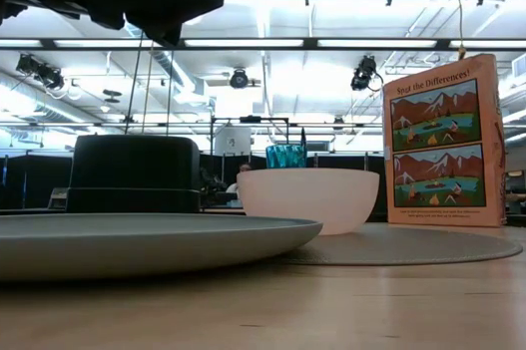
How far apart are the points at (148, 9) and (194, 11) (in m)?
0.04
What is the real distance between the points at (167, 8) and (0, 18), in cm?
15.7
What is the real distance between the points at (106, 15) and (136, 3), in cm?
5.4
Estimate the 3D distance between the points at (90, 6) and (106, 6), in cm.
3.5
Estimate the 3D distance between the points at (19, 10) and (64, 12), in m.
0.10
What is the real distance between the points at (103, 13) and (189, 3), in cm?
7.0
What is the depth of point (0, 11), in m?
0.28
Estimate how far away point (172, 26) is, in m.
0.27
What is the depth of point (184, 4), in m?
0.25
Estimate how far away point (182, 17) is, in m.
0.26
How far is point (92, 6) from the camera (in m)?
0.25
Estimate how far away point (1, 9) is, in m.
0.28
